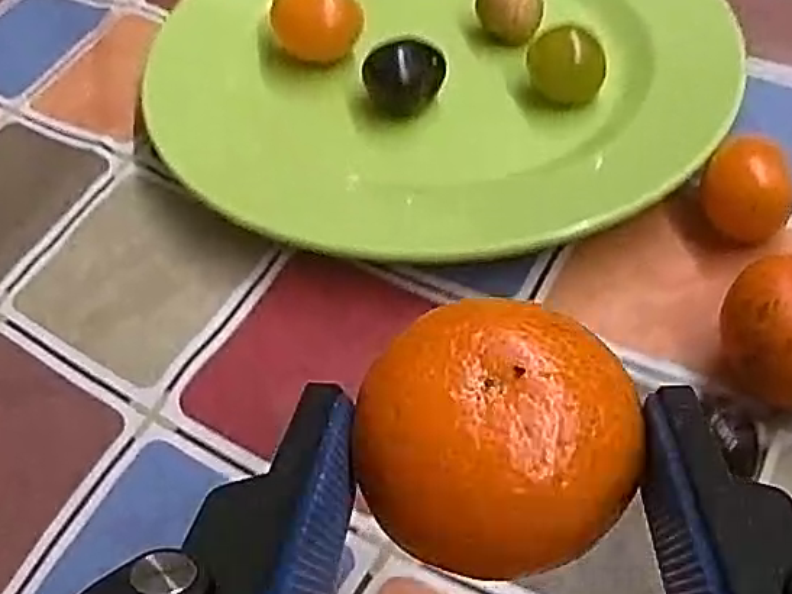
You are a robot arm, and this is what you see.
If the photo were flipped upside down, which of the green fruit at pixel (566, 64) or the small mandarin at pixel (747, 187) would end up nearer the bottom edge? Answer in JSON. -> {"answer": "the green fruit"}
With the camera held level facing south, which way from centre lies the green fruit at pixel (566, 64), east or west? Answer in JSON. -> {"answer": "west"}
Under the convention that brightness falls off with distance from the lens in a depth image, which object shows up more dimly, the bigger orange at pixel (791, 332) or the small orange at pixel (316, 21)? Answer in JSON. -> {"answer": "the small orange"}
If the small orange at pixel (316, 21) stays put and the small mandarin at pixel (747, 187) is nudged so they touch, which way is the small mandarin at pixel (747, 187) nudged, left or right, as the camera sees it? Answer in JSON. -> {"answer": "left"}
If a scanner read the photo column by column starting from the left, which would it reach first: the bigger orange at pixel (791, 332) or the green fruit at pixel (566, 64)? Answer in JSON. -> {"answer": "the green fruit"}
